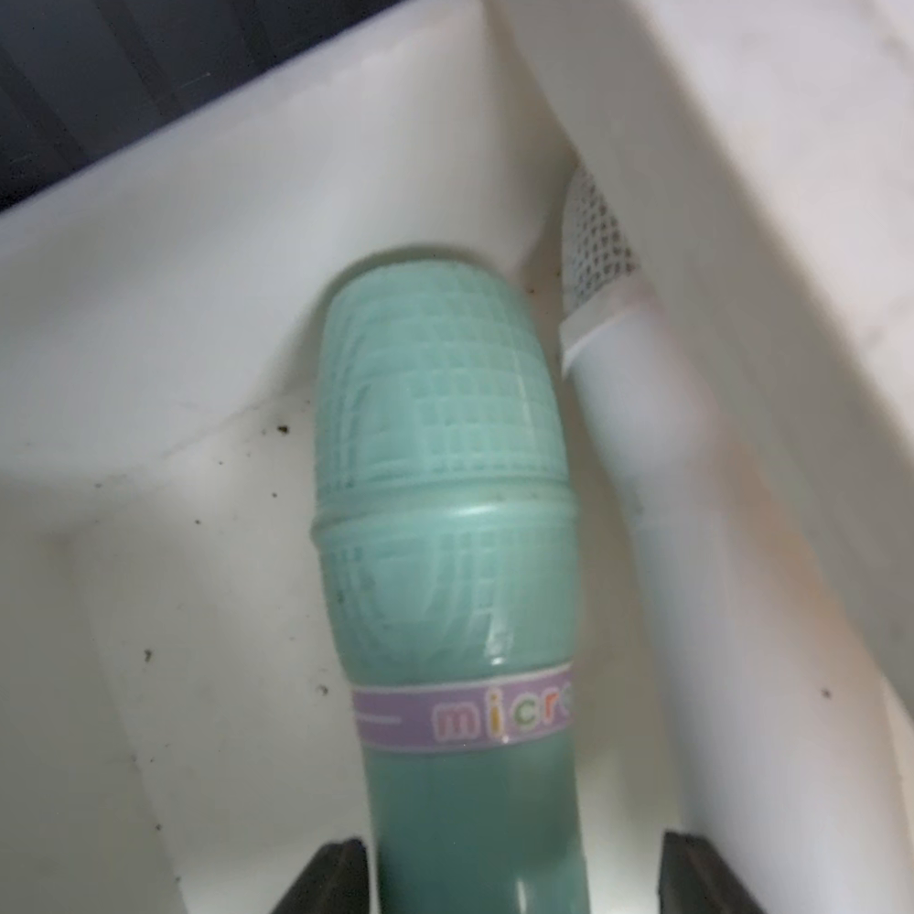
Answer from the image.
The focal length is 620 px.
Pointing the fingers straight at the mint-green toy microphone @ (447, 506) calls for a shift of 0.01m left and 0.05m up.
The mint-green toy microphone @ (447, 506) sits 0.09m from the camera.
